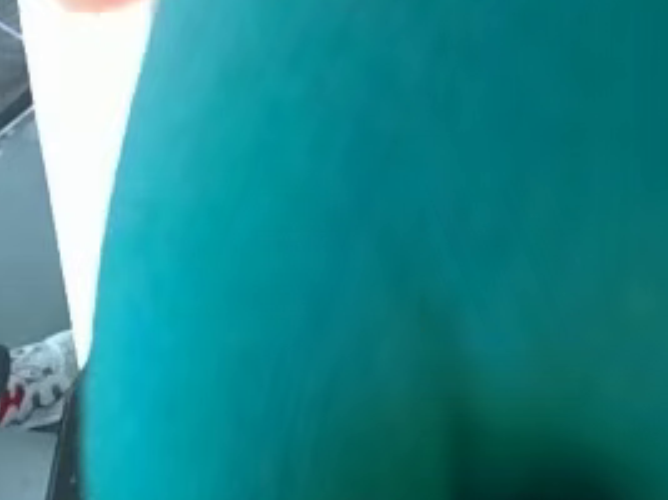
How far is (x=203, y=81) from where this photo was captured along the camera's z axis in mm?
69

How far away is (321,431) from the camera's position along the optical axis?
6.6cm

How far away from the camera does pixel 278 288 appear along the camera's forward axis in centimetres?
6.5

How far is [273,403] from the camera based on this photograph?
0.216 feet

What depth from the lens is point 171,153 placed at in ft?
0.226

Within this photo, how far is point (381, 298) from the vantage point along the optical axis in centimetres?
6.6

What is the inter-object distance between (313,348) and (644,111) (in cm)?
2.8

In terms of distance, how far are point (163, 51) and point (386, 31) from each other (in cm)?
1.8

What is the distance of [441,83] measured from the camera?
0.062m

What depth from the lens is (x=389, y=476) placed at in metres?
0.074

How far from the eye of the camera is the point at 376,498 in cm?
7.3

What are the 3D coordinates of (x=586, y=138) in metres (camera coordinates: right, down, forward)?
(0.017, -0.008, 0.069)

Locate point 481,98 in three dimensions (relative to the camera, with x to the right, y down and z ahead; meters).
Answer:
(0.009, -0.010, 0.064)

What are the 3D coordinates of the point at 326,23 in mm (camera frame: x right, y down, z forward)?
(-1, -15, 63)
